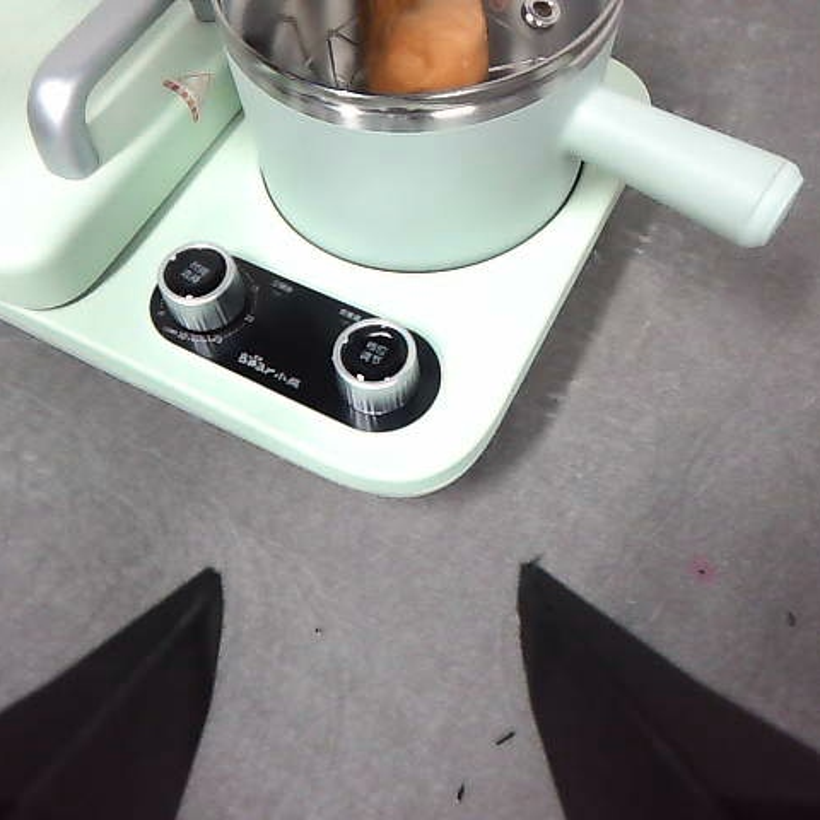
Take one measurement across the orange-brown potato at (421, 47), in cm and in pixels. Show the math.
Actual size: about 4.7 cm
Opposite edges: (366, 47), (487, 47)
Size in pixels = 487 - 366 = 121 px
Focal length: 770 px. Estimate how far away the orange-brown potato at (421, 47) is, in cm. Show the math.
Depth = focal length * actual size / size in pixels = 770 * 4.7 / 121 = 29.9 cm
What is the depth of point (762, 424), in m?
0.353
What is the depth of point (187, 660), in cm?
10.3
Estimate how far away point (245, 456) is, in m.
0.366
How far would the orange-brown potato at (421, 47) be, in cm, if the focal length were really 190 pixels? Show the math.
Depth = focal length * actual size / size in pixels = 190 * 4.7 / 121 = 7.4 cm
